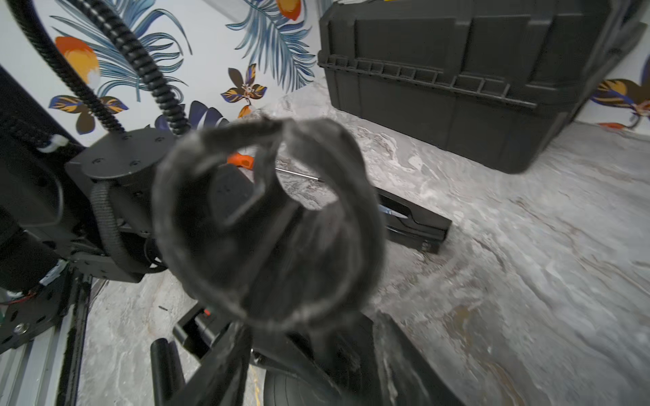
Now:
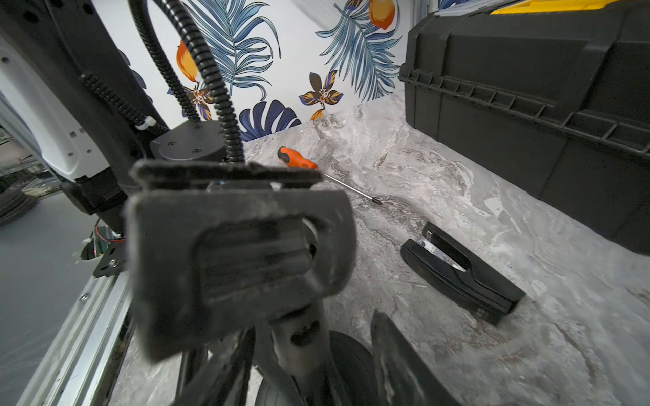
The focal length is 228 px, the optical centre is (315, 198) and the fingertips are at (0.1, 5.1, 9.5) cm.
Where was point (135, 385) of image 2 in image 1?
out of view
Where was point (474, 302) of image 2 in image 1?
[419, 239]
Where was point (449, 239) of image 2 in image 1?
[390, 195]
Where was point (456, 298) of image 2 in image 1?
[405, 242]
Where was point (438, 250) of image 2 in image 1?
[383, 207]
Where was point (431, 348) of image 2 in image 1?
[395, 288]
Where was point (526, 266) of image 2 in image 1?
[447, 202]
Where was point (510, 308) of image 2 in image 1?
[444, 235]
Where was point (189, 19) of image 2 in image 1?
[102, 5]
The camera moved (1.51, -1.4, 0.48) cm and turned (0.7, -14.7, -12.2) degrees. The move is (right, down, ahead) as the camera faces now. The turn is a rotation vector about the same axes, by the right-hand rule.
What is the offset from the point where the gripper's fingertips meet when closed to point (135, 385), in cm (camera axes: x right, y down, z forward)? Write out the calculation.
Match in image 1: out of view, so can't triangulate
Depth by eye: about 23.4 cm
Right of the camera: about -18.5 cm
Down from the camera: about 18.0 cm
From the fingertips = (right, down, depth) - fingertips = (-18.5, 18.0, 23.4) - (0.1, 5.1, 9.5) = (-18.6, 12.9, 13.9) cm
Between the fingers? no
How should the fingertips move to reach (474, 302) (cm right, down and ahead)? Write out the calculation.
Match in image 1: (419, 239)
Lens distortion: small, but non-square pixels can throw off triangulation
Depth by eye: about 20.3 cm
Right of the camera: about 14.3 cm
Down from the camera: about 8.6 cm
From the fingertips = (right, down, depth) - fingertips = (14.3, 8.6, 20.3) - (0.1, 5.1, 9.5) = (14.2, 3.5, 10.8) cm
Between the fingers? no
